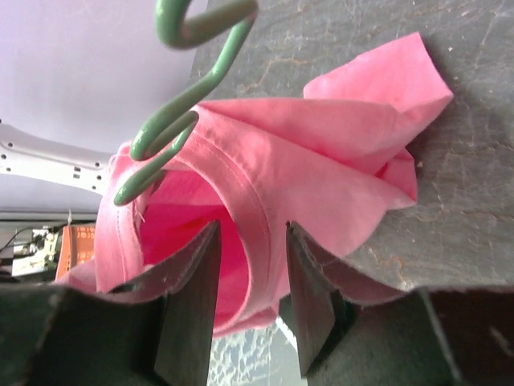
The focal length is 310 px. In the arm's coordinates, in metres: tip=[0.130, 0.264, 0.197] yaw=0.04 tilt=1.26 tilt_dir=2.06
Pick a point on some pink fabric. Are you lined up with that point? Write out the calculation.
Pink fabric: pixel (322, 161)
Spot straight below the gripper: (254, 229)
Gap right in the picture ~ -0.004 m
Gap up in the picture ~ 0.043 m
Picture right, in the arm's axes = (cos(yaw), sin(yaw)) = (cos(0.04), sin(0.04)) = (0.999, 0.040)
Picture up, in the arm's axes = (-sin(yaw), cos(yaw)) = (-0.040, 0.999)
Move = gap right * picture right + gap up * picture up = -0.004 * (0.999, 0.040) + 0.043 * (-0.040, 0.999) = (-0.006, 0.043) m
New position = tip + move = (0.130, 0.264) + (-0.006, 0.043) = (0.124, 0.307) m
Distance to move = sqrt((-0.006)**2 + 0.043**2) = 0.043 m
Lined up (within 0.02 m)? 0.043 >= 0.02, so no
